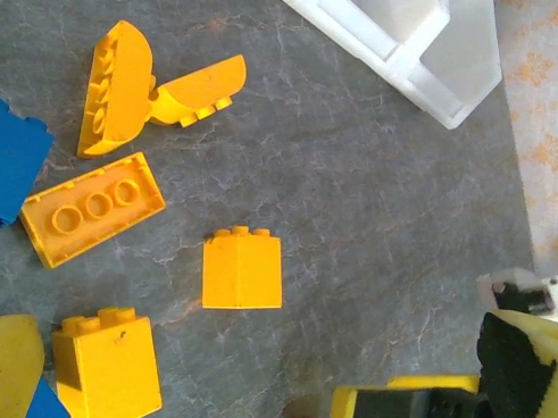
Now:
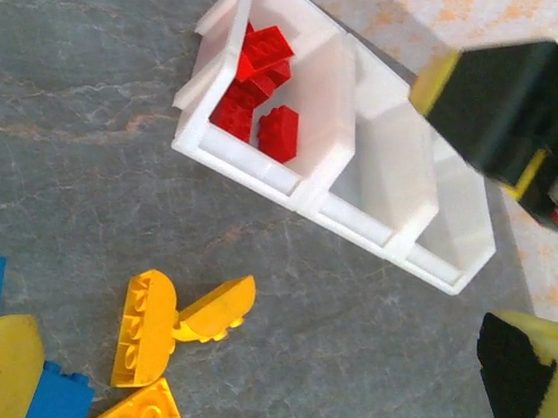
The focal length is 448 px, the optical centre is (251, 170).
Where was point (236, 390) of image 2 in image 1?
[224, 185]
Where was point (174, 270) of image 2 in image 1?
hidden
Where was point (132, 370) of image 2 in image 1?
[100, 133]
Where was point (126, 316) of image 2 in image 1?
[93, 84]
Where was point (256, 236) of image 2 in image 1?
[245, 32]
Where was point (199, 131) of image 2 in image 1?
out of view
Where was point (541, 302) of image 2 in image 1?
[527, 161]
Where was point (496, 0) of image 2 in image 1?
out of view
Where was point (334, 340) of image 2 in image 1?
[329, 155]
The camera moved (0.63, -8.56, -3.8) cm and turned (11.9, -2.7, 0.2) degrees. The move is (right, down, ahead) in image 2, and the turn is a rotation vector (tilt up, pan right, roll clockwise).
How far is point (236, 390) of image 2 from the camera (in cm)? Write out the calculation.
Match in image 1: (224, 185)
Lens distortion: small
With the camera's turn undone = (224, 185) rotated by (-11.9, 2.7, -0.2) degrees = (245, 280)
Disparity in y = 280 - 390 = -110 px
Pixels from centre = 280 - 170 = 110 px
Depth = (focal length × move down - pixels from centre × move ahead) / disparity = (448 × (-8.56) - 110 × (-3.8)) / (-110) = (-3834.88 - (-418)) / (-110) = -3416.88 / (-110) = 31.1 cm
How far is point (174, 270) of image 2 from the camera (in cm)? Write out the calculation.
Match in image 1: hidden, so can't triangulate
Depth ≈ 31.0 cm
